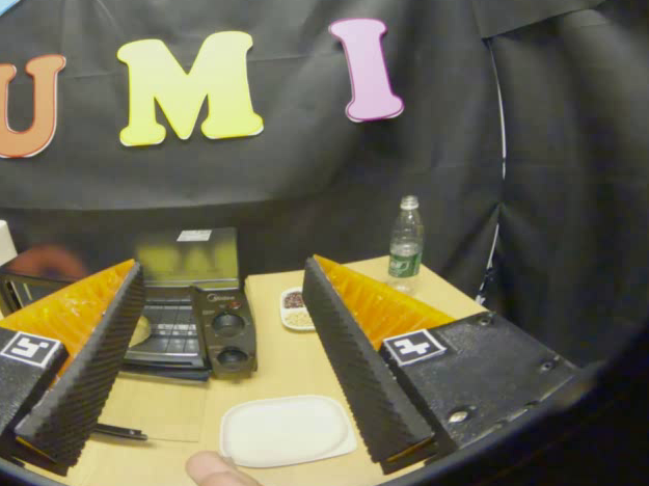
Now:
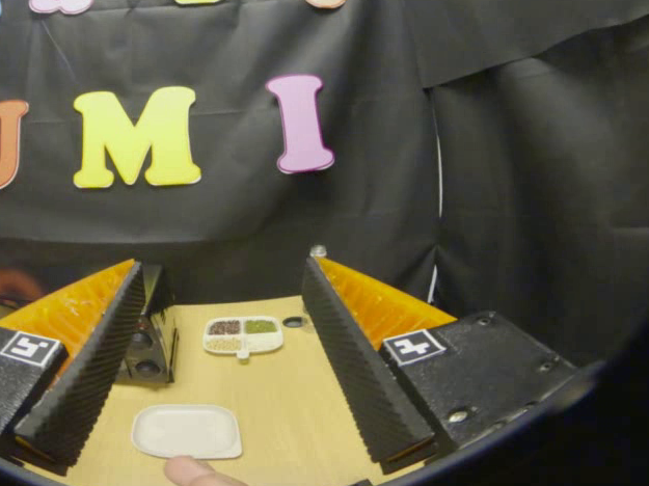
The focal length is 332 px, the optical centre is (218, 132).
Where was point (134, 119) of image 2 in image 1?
[186, 67]
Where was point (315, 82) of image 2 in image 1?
[378, 26]
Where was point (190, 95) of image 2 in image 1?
[247, 39]
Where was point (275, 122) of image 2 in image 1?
[341, 66]
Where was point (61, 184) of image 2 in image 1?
[106, 143]
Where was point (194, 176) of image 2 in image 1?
[256, 126]
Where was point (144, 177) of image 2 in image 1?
[201, 130]
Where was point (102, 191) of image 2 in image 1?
[153, 149]
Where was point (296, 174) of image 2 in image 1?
[366, 123]
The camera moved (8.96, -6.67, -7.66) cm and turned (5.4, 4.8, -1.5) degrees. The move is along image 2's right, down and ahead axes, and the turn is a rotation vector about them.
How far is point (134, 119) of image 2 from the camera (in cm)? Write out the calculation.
Match in image 1: (186, 67)
Lens distortion: too large to triangulate
Depth by eye ≈ 91.1 cm
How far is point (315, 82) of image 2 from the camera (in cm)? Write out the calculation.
Match in image 1: (378, 26)
Lens distortion: too large to triangulate
Depth by eye ≈ 91.6 cm
